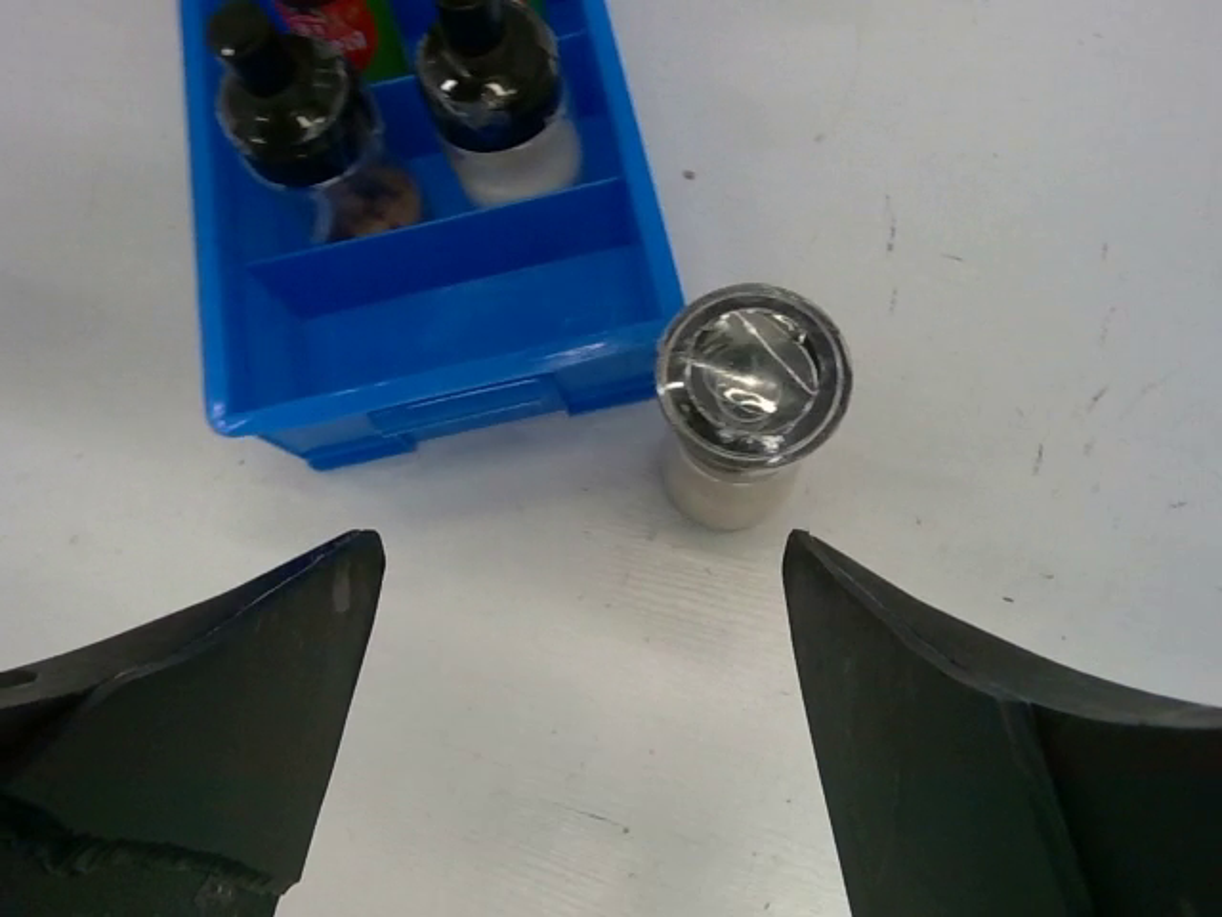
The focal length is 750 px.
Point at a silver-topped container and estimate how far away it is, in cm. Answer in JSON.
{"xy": [753, 362], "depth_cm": 23.8}
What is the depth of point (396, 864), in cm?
33.4
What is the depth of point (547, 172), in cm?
34.4
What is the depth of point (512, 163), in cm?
32.5
